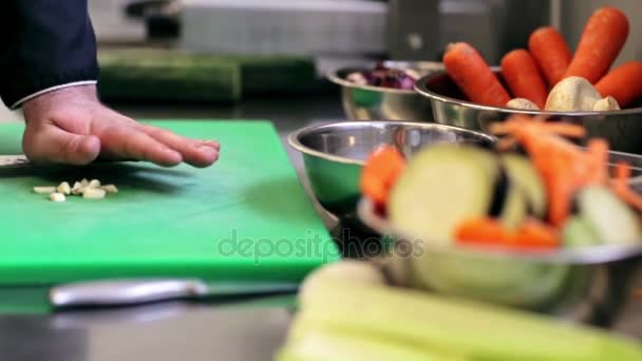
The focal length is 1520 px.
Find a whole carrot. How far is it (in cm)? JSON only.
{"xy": [599, 44], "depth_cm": 157.9}
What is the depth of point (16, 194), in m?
1.48
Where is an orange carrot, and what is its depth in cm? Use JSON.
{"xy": [506, 234], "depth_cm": 96.4}
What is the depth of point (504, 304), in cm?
99.5
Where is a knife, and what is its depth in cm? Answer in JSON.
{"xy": [158, 291], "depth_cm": 121.1}
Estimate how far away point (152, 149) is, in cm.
148.2
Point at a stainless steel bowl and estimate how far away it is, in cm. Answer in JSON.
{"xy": [354, 149], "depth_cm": 150.0}
